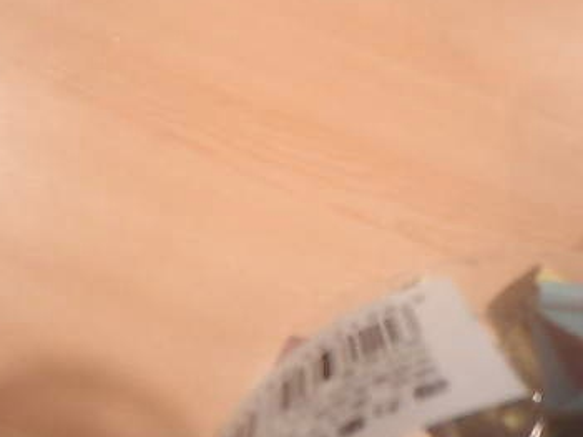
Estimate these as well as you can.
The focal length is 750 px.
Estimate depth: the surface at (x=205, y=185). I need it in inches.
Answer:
12 in
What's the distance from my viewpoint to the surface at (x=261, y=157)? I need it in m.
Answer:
0.32 m
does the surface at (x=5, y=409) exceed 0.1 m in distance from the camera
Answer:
yes
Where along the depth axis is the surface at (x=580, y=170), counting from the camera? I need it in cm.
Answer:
34 cm
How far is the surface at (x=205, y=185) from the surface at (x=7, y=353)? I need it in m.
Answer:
0.10 m
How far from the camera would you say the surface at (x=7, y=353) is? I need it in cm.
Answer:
27 cm
